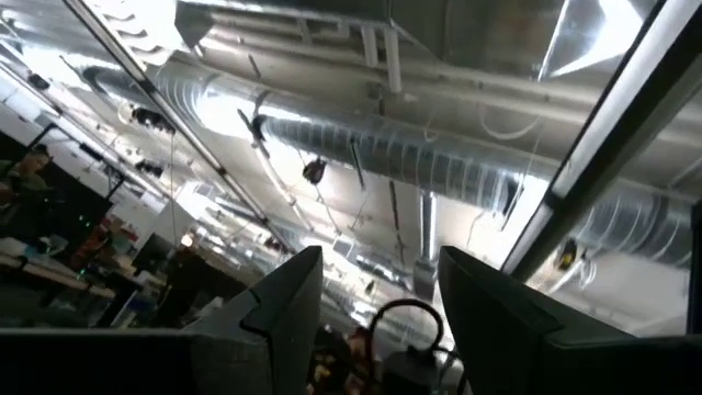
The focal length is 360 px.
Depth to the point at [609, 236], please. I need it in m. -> 2.32 metres
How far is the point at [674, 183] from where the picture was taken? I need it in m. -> 2.25 metres
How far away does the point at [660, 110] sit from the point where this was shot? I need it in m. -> 1.19 metres
